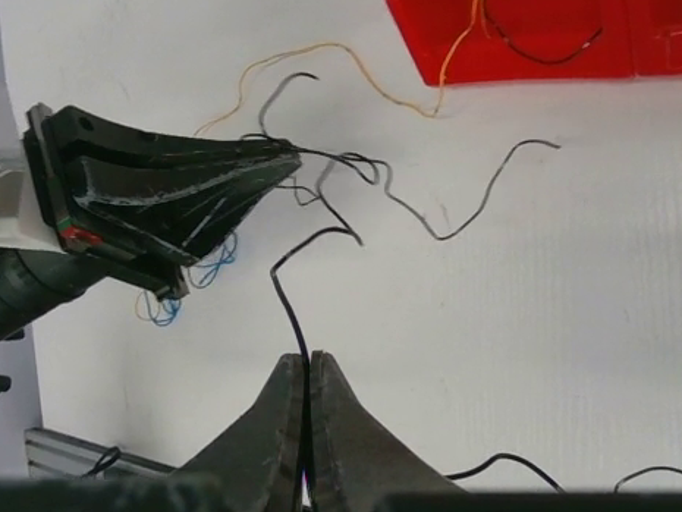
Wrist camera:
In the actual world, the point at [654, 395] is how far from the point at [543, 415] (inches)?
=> 2.6
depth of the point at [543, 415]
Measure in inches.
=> 15.7
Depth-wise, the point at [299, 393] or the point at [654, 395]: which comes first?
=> point at [299, 393]
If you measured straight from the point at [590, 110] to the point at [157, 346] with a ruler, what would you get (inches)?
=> 18.1
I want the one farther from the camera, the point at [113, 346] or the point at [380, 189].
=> point at [113, 346]
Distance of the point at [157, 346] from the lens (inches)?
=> 25.0
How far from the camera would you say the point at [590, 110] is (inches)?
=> 14.5
